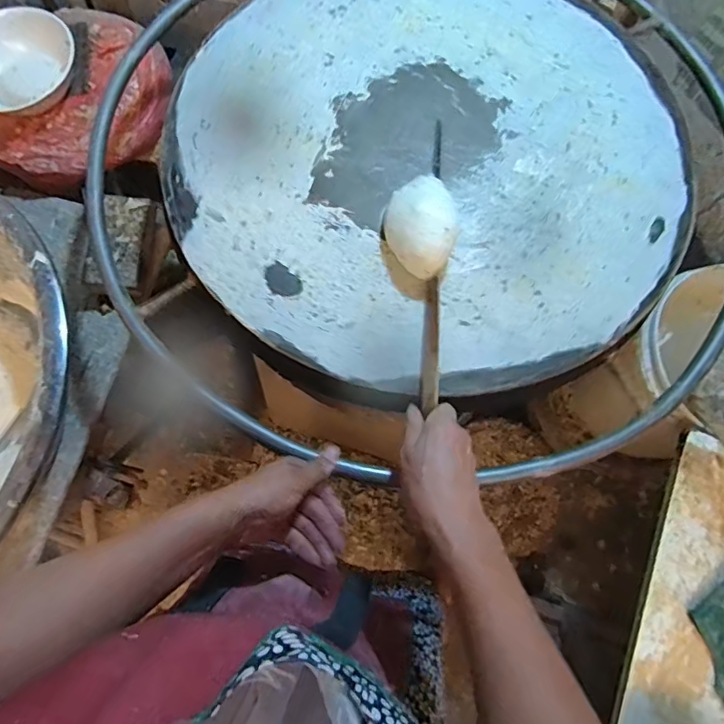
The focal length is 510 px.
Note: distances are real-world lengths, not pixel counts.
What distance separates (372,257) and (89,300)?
1.532ft

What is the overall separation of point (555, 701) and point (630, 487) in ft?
3.837

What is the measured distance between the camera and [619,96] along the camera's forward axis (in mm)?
624

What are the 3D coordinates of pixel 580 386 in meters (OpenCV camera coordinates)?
(0.435, 0.043, 1.024)

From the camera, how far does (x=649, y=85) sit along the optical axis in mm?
632

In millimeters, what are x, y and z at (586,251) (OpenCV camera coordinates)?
(253, -126, 565)

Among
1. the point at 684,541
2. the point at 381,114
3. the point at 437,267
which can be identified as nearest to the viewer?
the point at 437,267

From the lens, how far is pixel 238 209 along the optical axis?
570mm

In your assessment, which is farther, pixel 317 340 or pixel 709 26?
pixel 709 26

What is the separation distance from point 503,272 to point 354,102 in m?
0.284

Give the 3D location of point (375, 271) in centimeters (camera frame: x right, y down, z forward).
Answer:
(1.4, -10.2, 55.4)

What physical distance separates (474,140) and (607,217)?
7.05 inches

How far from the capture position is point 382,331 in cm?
53.6

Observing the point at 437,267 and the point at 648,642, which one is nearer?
the point at 437,267

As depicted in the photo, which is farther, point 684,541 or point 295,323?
point 684,541

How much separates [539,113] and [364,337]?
368 millimetres

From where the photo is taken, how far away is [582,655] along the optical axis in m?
1.218

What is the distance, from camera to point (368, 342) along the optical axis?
1.754ft

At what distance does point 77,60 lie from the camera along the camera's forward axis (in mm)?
761

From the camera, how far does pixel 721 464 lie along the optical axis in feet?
2.249

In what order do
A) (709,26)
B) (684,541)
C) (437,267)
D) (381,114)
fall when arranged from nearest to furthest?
1. (437,267)
2. (381,114)
3. (684,541)
4. (709,26)

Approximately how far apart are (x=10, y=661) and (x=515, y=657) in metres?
0.326

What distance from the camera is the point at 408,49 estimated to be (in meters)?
0.633
